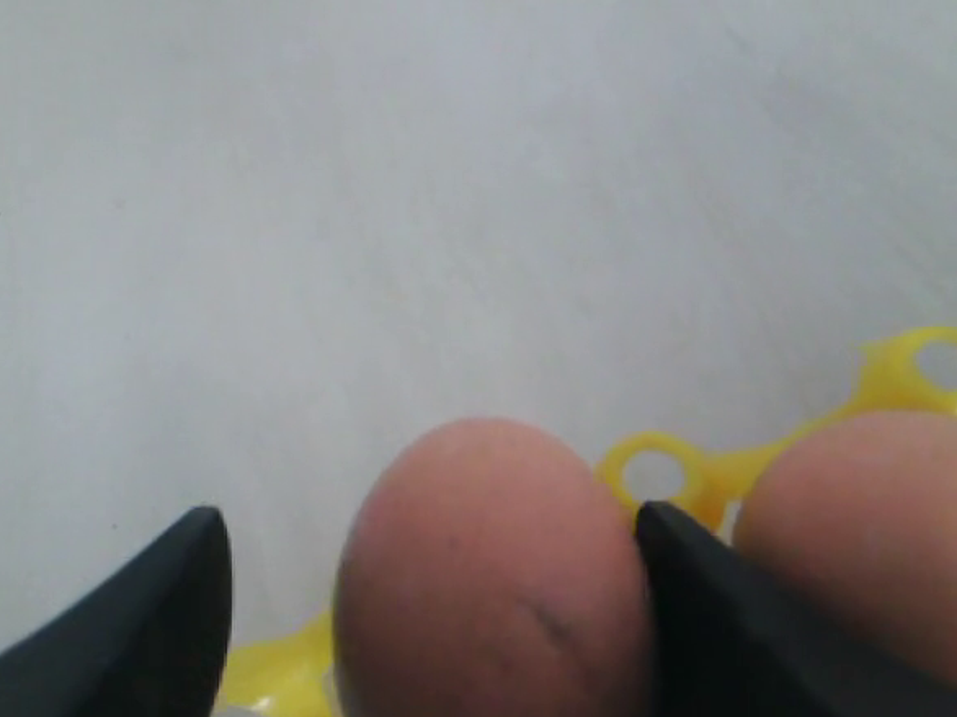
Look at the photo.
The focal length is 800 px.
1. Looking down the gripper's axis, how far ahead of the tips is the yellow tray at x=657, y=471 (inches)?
2.0 inches
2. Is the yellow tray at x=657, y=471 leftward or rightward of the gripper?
right
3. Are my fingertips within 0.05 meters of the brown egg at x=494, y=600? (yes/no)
yes
